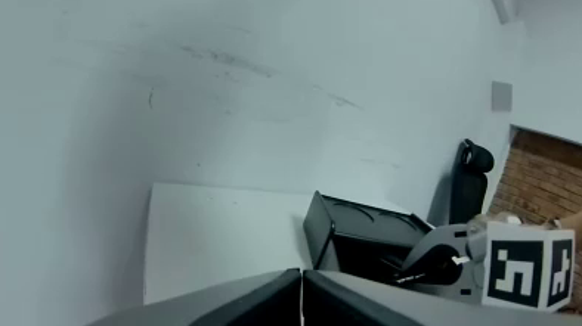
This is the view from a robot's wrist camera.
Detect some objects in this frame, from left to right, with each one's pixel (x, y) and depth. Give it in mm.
1. black box: [344, 236], 313 mm
2. black office chair: [471, 164], 1118 mm

